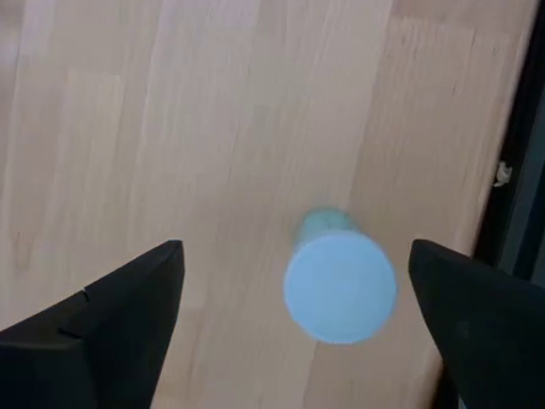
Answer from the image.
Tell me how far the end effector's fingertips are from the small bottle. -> 1.9 cm.
